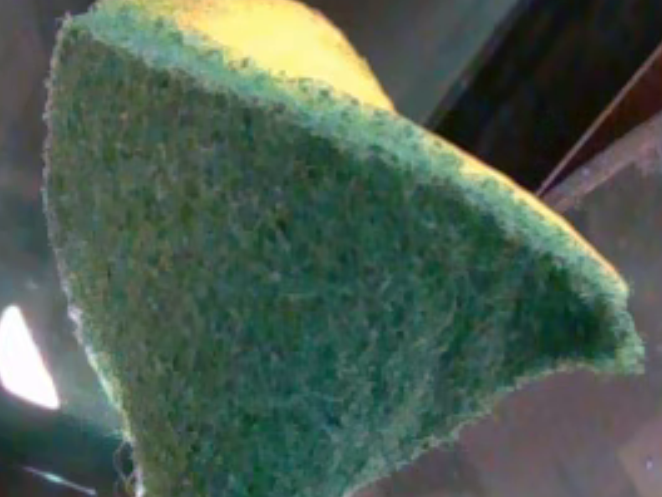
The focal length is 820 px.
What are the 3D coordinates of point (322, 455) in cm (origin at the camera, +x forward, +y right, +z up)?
(7.1, -0.1, -1.8)

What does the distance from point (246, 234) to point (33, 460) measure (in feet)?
0.622

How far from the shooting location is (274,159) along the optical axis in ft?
0.211

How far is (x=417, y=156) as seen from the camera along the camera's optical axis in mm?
66

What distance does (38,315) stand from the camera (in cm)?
20.5

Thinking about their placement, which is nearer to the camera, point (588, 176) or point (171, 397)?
point (171, 397)

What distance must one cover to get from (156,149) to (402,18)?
0.131 m

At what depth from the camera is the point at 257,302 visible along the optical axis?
2.65 inches

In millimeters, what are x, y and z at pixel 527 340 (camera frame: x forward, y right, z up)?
(70, 16, -8)

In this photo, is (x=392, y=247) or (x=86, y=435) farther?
(x=86, y=435)

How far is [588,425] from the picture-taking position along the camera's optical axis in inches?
10.36

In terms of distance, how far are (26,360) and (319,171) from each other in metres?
0.172

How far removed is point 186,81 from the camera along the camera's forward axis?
0.066 meters

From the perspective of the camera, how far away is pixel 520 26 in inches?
7.53

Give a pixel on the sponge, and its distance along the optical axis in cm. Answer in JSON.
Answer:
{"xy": [287, 292], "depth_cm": 6.7}

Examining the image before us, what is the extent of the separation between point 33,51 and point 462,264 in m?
0.138

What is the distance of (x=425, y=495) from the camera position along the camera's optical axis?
265 millimetres
